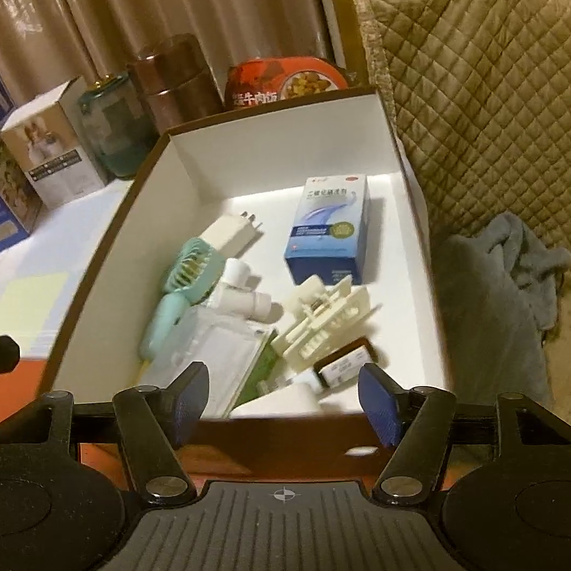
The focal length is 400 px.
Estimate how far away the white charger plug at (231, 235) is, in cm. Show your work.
True size ≈ 4.4 cm
Opposite edges: (216, 220), (244, 248)
Apparent size = sqrt((244 - 216)^2 + (248 - 220)^2) = 40 px
Distance from the camera = focal length * true size / apparent size = 400 * 4.4 / 40 = 44.0 cm
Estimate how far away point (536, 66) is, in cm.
46.1
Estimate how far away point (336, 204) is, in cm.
38.2
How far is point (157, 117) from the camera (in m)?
0.528
